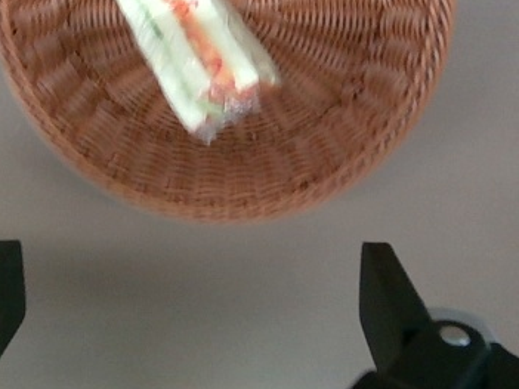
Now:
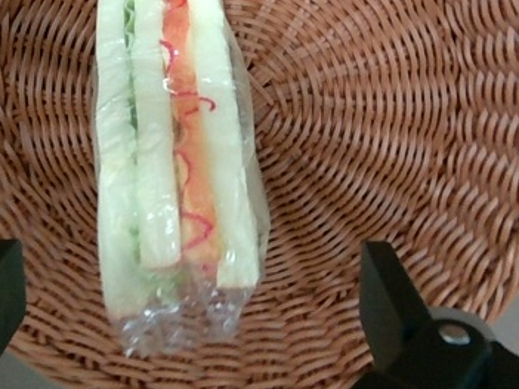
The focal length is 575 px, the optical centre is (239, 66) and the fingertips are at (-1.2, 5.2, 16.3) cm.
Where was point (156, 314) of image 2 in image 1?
[212, 124]
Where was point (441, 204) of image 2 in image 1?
[376, 56]
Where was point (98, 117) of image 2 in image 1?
[139, 42]
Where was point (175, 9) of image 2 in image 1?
out of view
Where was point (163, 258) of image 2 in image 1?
[202, 88]
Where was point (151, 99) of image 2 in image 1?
[162, 17]
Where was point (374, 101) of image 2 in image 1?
out of view
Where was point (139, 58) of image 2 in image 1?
[146, 0]
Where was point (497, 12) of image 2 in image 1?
out of view
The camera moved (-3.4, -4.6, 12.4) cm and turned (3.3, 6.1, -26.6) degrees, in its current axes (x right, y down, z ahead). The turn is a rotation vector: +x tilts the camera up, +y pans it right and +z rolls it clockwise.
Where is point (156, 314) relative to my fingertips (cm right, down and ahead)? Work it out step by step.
Same point in image 1: (212, 124)
Lens distortion: small
Without the rotation = (212, 124) rotated by (-3.3, -6.1, 26.6) degrees = (121, 125)
Parallax in y = 125 - 314 = -189 px
Pixels from centre = 125 - 66 = 59 px
Depth = (focal length * move down - pixels from centre * move ahead) / parallax = (575 * (-4.6) - 59 * 12.4) / (-189) = (-2645 - 731.6) / (-189) = -3376.6 / (-189) = 17.9 cm
Right of the camera = (x - centre x) * depth / focal length = (156 - 239) * 17.9 / 575 = -2.6 cm
Down from the camera = (y - centre y) * depth / focal length = (314 - 66) * 17.9 / 575 = 7.7 cm
From the fingertips = (right, down, depth) - fingertips = (-2.6, 7.7, 17.9) - (-1.2, 5.2, 16.3) = (-1.4, 2.5, 1.6) cm
Is that point where the fingertips would close? no
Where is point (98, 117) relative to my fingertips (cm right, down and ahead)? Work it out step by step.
Same point in image 1: (139, 42)
Lens distortion: small
Without the rotation = (139, 42) rotated by (-3.3, -6.1, 26.6) degrees = (91, 17)
Parallax in y = 17 - 117 = -100 px
Pixels from centre = 17 - 66 = -49 px
Depth = (focal length * move down - pixels from centre * move ahead) / parallax = (575 * (-4.6) - (-49) * 12.4) / (-100) = (-2645 - (-607.6)) / (-100) = -2037.4 / (-100) = 20.4 cm
Right of the camera = (x - centre x) * depth / focal length = (98 - 239) * 20.4 / 575 = -5.0 cm
Down from the camera = (y - centre y) * depth / focal length = (117 - 66) * 20.4 / 575 = 1.8 cm
From the fingertips = (right, down, depth) - fingertips = (-5.0, 1.8, 20.4) - (-1.2, 5.2, 16.3) = (-3.8, -3.4, 4.1) cm
Is that point where the fingertips would close? no
